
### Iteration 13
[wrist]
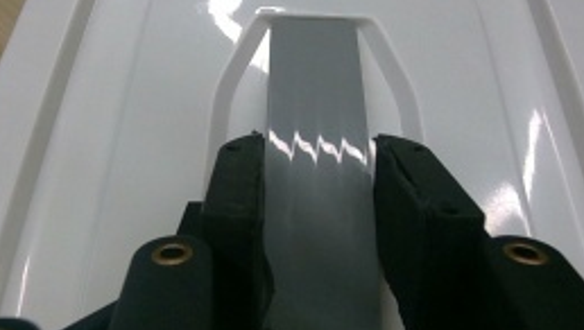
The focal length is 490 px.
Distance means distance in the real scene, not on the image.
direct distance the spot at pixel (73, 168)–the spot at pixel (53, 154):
0.3 inches
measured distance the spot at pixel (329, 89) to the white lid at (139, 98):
2.5 inches

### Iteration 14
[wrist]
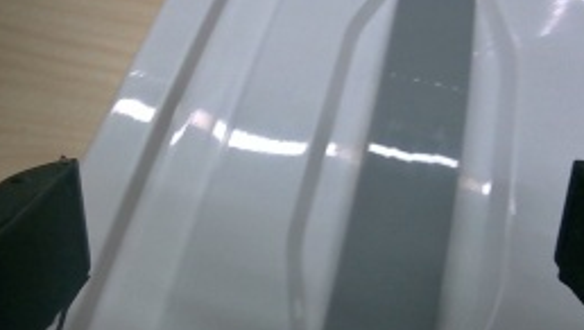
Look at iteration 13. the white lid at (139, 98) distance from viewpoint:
6.3 inches

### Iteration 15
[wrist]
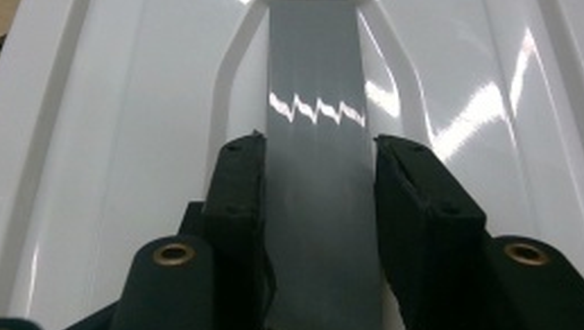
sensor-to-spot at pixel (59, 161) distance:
4.7 inches
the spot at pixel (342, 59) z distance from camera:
5.2 inches
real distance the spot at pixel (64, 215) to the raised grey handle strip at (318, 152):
2.3 inches
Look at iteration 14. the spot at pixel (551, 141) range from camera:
5.9 inches
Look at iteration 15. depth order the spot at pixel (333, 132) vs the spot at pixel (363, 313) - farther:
The spot at pixel (333, 132)
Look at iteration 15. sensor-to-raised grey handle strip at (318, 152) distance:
4.5 inches
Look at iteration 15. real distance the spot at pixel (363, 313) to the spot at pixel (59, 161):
3.1 inches
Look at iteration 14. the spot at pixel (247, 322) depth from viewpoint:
5.1 inches
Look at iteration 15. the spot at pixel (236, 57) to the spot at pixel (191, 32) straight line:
0.8 inches
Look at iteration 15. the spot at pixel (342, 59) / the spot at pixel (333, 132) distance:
1.0 inches
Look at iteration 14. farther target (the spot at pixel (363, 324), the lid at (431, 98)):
The lid at (431, 98)
